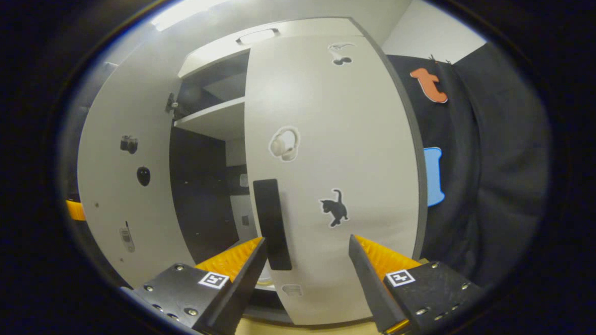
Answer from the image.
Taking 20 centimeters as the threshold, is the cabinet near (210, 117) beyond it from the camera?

Yes.

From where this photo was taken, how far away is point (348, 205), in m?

The depth of point (348, 205) is 0.203 meters.

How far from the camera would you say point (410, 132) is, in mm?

The camera sees point (410, 132) at a depth of 198 millimeters.

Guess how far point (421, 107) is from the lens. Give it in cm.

From the lens, point (421, 107) is about 55.1 centimeters away.

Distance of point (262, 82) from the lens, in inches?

The depth of point (262, 82) is 8.8 inches.

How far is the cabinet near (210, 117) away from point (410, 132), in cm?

The Euclidean distance from the cabinet near (210, 117) to point (410, 132) measures 41.3 centimeters.

